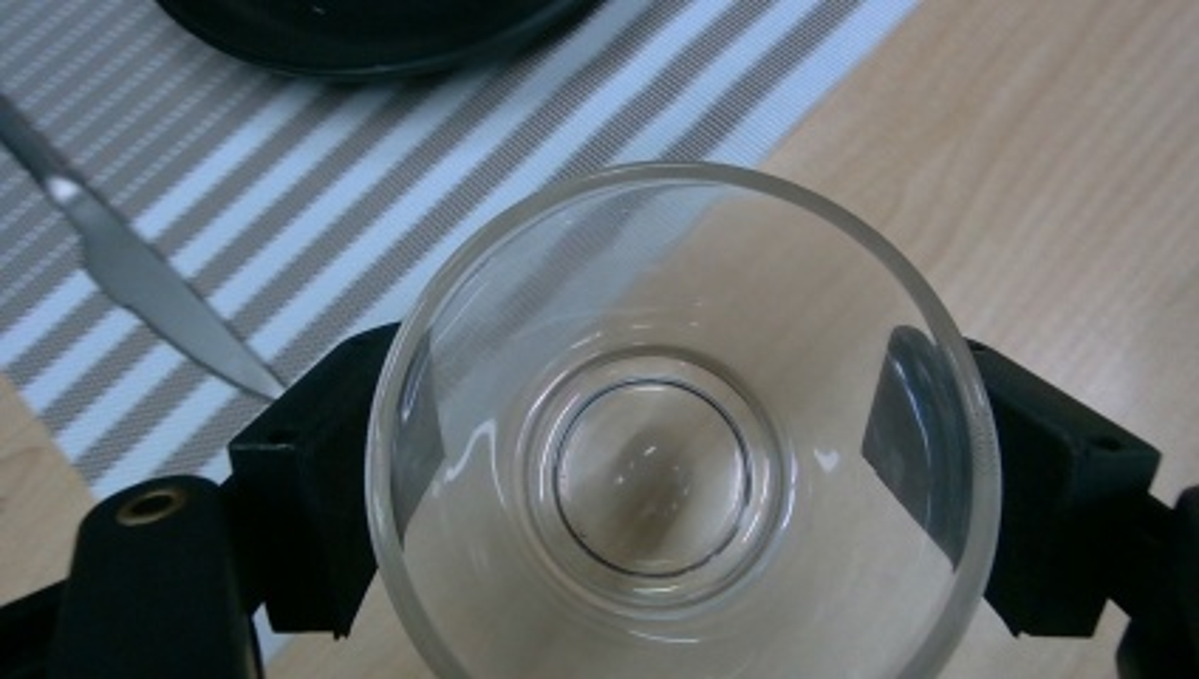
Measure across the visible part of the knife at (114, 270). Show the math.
Real size ≈ 2.1 cm
Edge pixels: (99, 286), (143, 242)
Size in pixels = √((143 - 99)² + (286 - 242)²) = 62 px
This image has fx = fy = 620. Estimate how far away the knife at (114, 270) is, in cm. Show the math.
Distance from the camera = focal length × real size / size in pixels = 620 × 2.1 / 62 = 21.0 cm
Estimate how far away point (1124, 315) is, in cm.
17.8
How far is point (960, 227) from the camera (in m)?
0.189
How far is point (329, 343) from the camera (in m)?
0.200
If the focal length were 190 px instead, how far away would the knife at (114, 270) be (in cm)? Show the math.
Distance from the camera = focal length × real size / size in pixels = 190 × 2.1 / 62 = 6.4 cm
